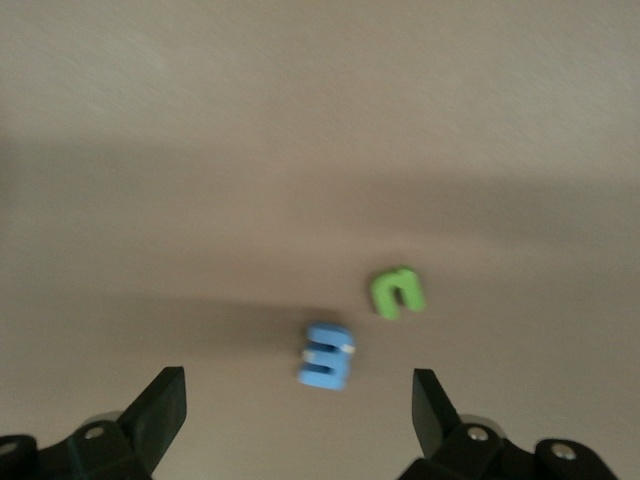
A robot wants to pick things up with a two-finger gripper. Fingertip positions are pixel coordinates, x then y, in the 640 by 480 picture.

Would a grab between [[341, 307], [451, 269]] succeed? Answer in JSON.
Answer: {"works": true}

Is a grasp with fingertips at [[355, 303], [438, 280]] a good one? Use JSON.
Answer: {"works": true}

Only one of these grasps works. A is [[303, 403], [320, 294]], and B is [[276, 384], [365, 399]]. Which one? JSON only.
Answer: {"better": "A", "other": "slips"}

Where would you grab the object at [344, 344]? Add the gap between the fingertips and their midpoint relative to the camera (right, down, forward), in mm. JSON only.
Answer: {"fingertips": [[322, 403], [330, 301]], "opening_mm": 65, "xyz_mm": [2, 62, 218]}

